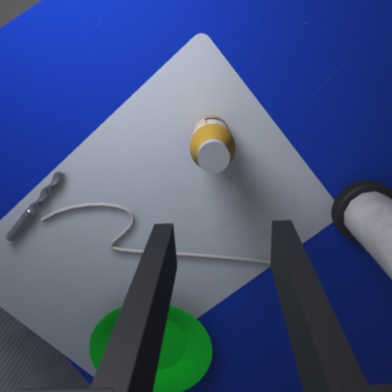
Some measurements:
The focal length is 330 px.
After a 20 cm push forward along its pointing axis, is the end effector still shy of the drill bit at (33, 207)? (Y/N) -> Y
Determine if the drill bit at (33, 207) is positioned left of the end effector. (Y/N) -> Y
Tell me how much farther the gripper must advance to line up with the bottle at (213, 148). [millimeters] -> Approx. 186 mm.
